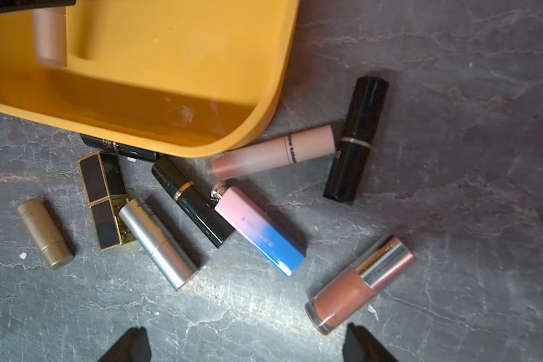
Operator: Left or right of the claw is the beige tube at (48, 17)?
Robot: left
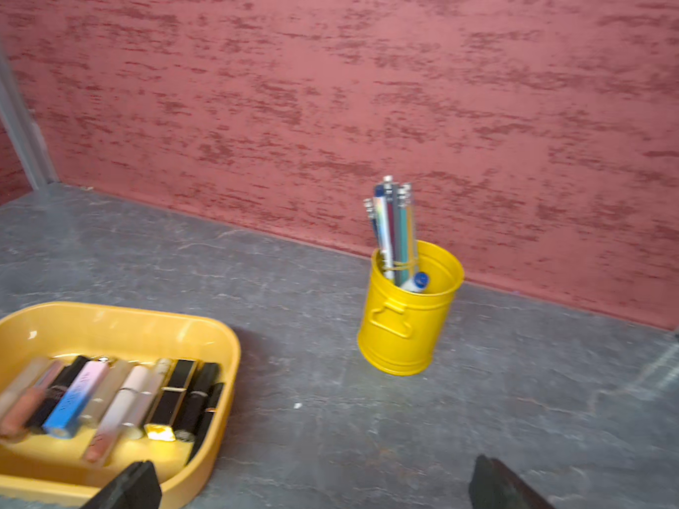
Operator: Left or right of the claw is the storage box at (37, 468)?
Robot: left
